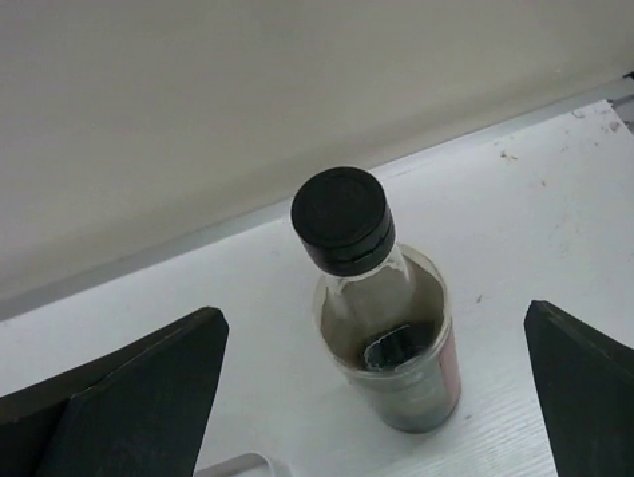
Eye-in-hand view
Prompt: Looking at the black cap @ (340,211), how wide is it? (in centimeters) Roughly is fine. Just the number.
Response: 3

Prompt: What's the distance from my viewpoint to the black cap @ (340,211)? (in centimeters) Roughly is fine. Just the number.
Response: 17

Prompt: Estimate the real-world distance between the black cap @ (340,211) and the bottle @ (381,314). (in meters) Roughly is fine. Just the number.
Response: 0.06

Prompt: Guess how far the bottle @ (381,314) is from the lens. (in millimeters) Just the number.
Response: 215

